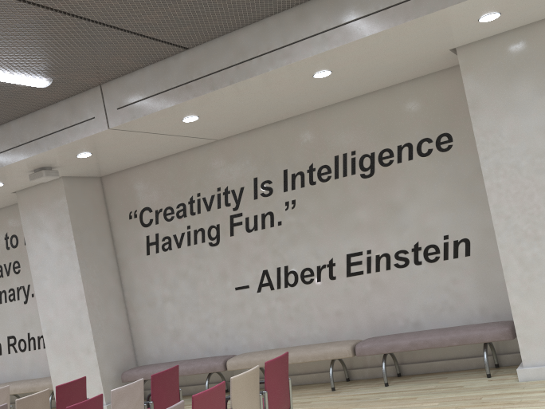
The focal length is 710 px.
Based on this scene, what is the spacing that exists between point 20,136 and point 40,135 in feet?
1.10

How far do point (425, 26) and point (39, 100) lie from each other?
4.26 m

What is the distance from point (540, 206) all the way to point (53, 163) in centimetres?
584

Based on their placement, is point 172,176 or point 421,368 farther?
point 172,176

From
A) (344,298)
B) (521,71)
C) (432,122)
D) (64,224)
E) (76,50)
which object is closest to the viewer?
(76,50)

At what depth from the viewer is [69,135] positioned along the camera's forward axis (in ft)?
26.5

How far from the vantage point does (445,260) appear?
8.55 m

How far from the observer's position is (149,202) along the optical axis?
10.5m

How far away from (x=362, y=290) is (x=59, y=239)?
451 cm

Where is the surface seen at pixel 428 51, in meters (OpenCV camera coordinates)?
(1.59, -1.56, 7.46)

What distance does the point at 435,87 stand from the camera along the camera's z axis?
28.1 feet

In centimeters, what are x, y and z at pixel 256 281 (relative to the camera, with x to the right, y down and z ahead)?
(-22, 107, 973)

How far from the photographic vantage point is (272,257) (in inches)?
378

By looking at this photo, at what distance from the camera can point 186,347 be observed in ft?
33.8

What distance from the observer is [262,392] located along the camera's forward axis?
5.89 m

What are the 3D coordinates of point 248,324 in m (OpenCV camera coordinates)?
(-0.33, 1.67, 9.80)

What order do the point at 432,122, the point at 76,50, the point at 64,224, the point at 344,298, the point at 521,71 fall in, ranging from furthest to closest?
the point at 64,224 → the point at 344,298 → the point at 432,122 → the point at 521,71 → the point at 76,50

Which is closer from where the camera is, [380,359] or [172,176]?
[380,359]

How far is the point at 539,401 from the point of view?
644 centimetres

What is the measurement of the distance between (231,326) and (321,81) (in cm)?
390

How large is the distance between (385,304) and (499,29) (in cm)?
351

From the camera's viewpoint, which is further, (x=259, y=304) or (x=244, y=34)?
(x=259, y=304)

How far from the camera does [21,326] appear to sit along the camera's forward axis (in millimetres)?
11863
